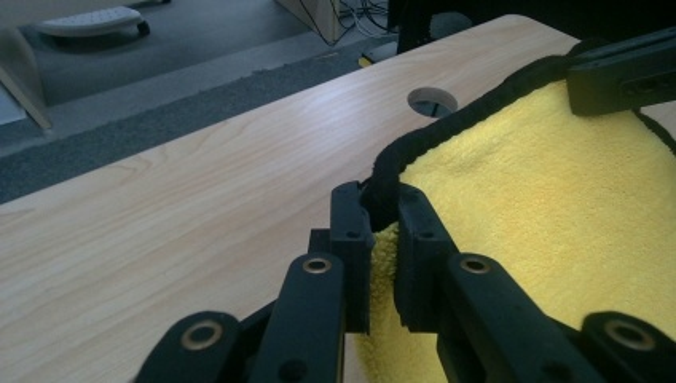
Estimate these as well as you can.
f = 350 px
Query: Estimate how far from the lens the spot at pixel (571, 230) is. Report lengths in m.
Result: It's about 0.164 m away.
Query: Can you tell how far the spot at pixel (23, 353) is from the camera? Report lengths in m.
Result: 0.187 m or so.
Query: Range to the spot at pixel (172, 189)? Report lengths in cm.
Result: Its depth is about 26.2 cm.
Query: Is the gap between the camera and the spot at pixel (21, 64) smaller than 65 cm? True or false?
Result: False.
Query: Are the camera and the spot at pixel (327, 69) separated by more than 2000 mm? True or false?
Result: False.
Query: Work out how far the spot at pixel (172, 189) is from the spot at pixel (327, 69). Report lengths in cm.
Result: I'd say 126.2 cm.
